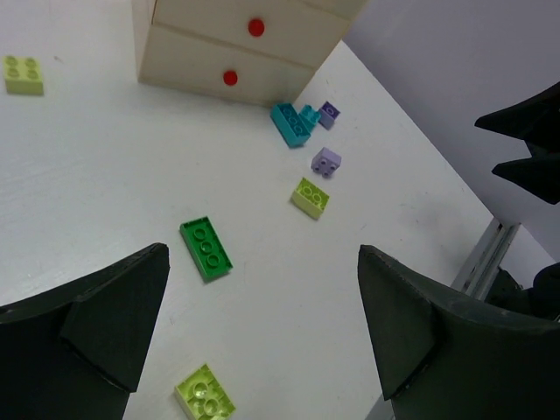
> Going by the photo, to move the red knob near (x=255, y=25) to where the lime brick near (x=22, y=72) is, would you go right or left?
Left
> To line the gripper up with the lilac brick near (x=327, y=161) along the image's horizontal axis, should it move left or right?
Right
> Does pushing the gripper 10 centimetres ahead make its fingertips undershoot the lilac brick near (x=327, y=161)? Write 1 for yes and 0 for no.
1
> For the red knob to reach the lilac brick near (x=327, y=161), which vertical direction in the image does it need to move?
Down
